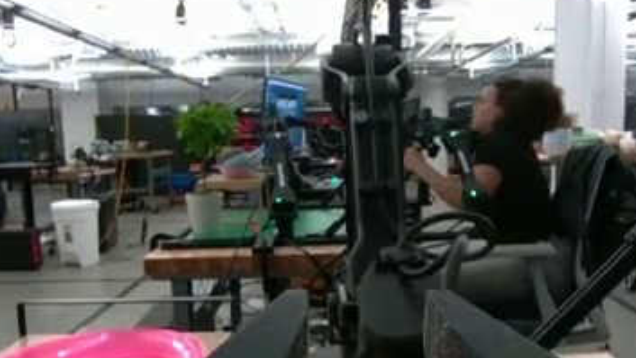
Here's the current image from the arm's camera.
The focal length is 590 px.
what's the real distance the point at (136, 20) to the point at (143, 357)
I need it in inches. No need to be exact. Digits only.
218
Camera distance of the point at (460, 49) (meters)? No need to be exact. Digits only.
5.35
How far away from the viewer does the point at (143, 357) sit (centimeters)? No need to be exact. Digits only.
47
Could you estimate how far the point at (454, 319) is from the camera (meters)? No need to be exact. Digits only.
0.09
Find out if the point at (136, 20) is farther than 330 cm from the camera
Yes.
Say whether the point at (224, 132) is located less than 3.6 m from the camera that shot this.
Yes.
